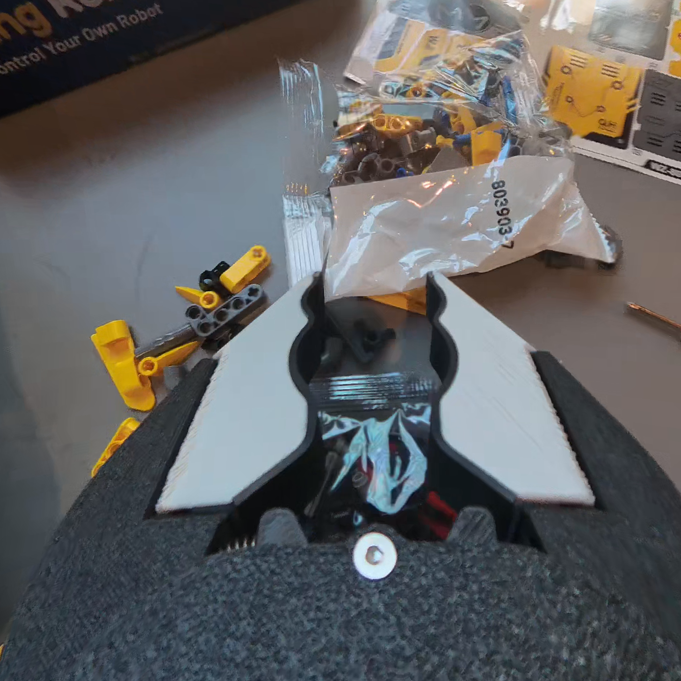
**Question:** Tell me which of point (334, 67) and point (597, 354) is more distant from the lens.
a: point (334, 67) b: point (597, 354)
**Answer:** a

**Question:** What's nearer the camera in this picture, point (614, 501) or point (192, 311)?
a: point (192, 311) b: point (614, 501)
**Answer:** b

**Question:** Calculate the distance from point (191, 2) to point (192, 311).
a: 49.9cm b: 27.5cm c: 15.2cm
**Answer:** c

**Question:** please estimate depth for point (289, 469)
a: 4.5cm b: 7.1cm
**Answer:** b

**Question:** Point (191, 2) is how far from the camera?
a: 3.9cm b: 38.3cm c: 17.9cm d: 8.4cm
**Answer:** c

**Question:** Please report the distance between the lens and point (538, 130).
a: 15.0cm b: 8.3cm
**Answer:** a

